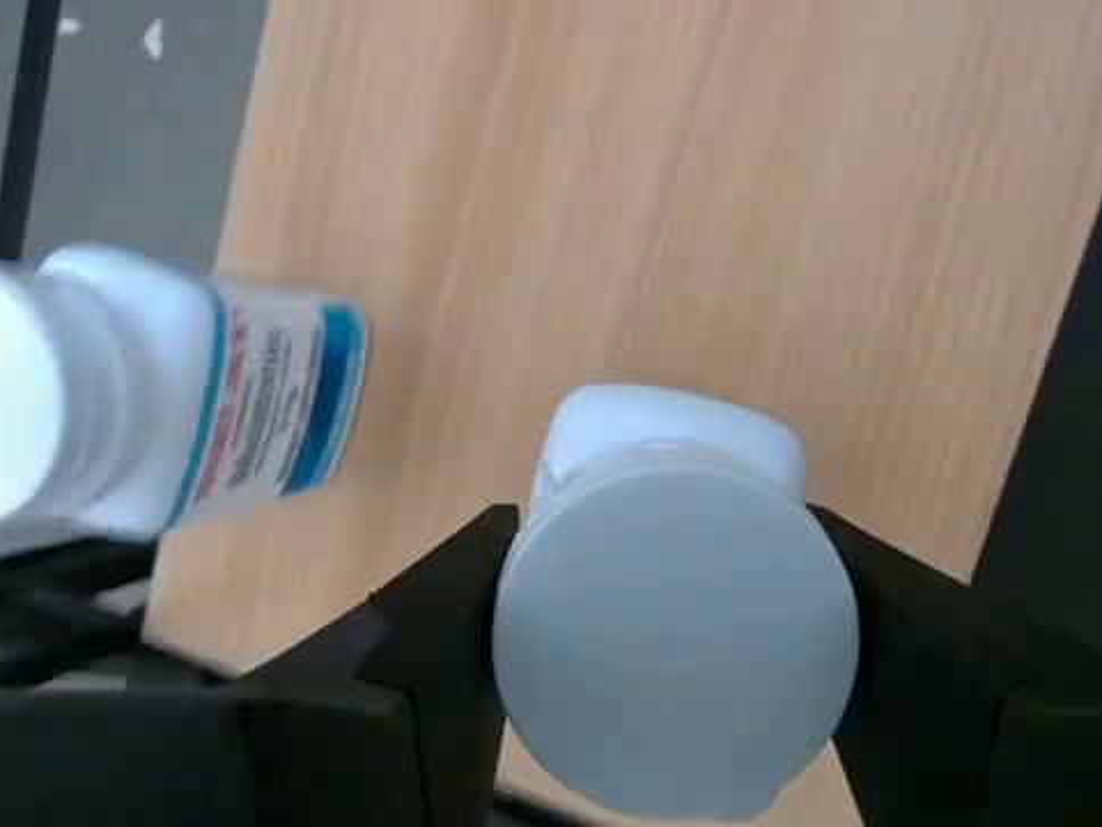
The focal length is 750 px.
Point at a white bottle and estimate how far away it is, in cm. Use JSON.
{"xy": [109, 393], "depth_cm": 11.5}
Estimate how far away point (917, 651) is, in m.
0.070
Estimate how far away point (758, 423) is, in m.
0.103
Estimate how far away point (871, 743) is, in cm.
8.0
